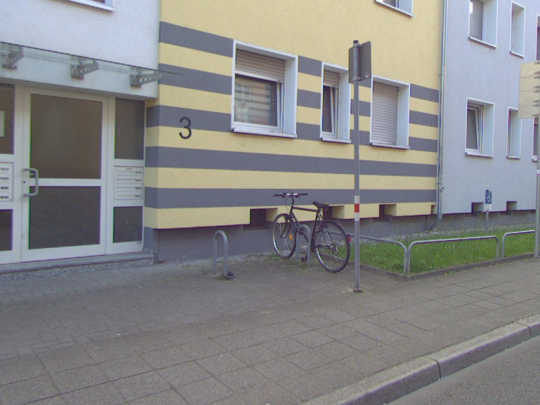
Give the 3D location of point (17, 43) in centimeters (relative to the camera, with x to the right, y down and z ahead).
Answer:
(-252, -154, 489)

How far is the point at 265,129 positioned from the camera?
8085 millimetres

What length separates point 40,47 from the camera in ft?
18.8

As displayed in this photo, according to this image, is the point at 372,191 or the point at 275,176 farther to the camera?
the point at 372,191

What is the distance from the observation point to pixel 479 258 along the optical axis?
7519 mm

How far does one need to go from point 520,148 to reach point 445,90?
3.88 metres

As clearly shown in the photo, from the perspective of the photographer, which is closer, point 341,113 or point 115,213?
point 115,213

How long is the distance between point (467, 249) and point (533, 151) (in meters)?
6.77

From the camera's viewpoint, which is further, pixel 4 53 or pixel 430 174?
pixel 430 174

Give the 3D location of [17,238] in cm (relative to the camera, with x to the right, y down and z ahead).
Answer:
(-309, 43, 610)

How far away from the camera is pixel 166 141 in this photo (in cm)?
670

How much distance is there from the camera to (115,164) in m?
6.73

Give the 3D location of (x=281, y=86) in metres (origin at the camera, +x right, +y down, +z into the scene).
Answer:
(0.20, -1.99, 8.36)

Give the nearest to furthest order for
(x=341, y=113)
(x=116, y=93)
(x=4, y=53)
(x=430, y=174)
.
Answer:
1. (x=4, y=53)
2. (x=116, y=93)
3. (x=341, y=113)
4. (x=430, y=174)

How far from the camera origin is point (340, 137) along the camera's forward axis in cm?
864

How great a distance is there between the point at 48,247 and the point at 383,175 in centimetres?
617

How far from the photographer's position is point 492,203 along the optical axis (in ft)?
36.3

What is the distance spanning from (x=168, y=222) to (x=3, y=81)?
8.51ft

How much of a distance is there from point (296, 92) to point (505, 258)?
14.6ft

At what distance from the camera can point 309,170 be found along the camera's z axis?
27.2 feet

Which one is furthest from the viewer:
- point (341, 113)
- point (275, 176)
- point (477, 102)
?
point (477, 102)

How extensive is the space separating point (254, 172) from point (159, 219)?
173 centimetres

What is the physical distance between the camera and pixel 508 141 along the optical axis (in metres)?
12.3
